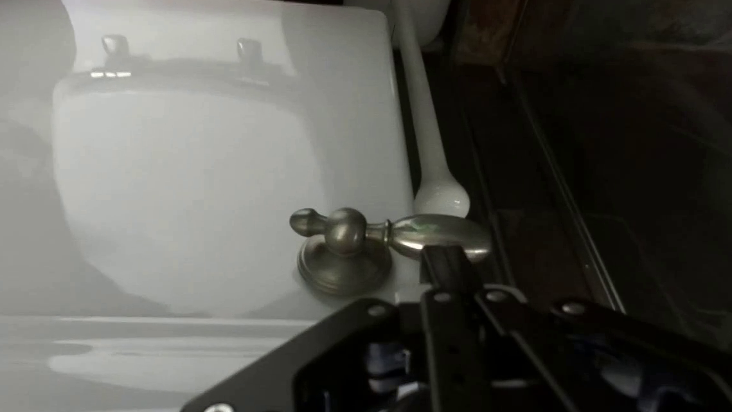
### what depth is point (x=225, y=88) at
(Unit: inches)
The depth is 12.4 inches.

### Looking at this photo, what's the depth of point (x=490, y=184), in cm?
52.6 centimetres from the camera.

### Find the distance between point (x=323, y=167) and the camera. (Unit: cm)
Approximately 26.1 centimetres.

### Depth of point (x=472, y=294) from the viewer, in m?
I'd estimate 0.134 metres.

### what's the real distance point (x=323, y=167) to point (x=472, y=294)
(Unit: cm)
My estimate is 14.6 centimetres.

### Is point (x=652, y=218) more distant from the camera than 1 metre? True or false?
False.

